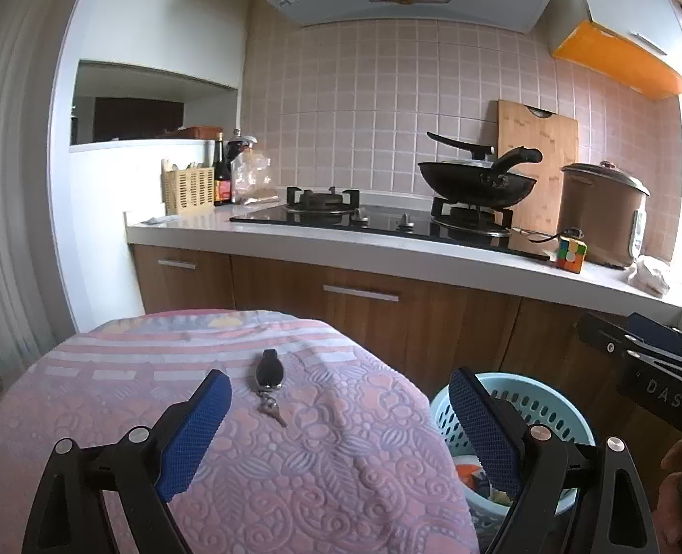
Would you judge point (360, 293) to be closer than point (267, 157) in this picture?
Yes

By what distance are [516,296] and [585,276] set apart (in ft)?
0.523

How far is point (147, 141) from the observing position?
70.5 centimetres

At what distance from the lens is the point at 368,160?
102.4 centimetres

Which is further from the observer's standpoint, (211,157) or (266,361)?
(211,157)

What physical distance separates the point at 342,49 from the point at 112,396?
1218mm

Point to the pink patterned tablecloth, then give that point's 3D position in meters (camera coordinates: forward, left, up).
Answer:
[254, 481], at (0.209, 0.076, -0.177)

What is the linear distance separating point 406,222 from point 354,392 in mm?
387

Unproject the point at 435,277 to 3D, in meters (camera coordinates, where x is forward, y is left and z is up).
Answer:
(0.492, -0.159, 0.000)

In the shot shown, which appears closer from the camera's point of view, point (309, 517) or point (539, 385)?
point (309, 517)

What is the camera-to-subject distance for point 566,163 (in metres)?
0.757

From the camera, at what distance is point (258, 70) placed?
1.012 metres

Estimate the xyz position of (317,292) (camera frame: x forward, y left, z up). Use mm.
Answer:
(586, 46, -30)

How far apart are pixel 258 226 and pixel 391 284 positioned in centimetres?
30.8

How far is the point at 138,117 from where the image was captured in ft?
3.033

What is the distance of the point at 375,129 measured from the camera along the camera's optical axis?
0.978 metres

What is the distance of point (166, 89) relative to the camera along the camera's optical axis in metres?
0.875

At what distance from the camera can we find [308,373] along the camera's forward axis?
355 millimetres
